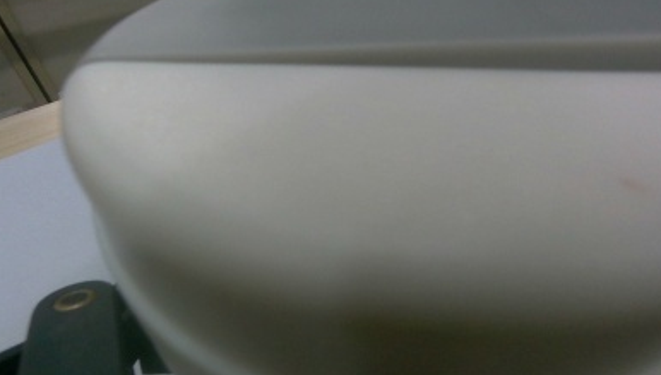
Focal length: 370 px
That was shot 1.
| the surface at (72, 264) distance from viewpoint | 6.3 in |
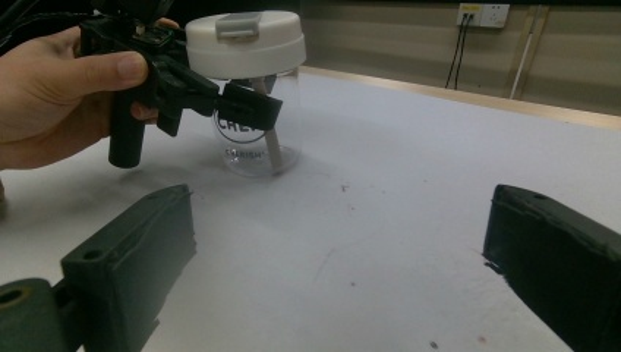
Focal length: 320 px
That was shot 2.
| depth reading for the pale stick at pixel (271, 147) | 9.5 in |
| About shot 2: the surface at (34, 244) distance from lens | 8.2 in |
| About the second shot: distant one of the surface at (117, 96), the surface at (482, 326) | the surface at (117, 96) |
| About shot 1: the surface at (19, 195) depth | 7.6 in |
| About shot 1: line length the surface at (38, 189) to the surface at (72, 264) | 2.6 in |
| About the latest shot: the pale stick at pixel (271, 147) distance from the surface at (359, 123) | 5.2 in |
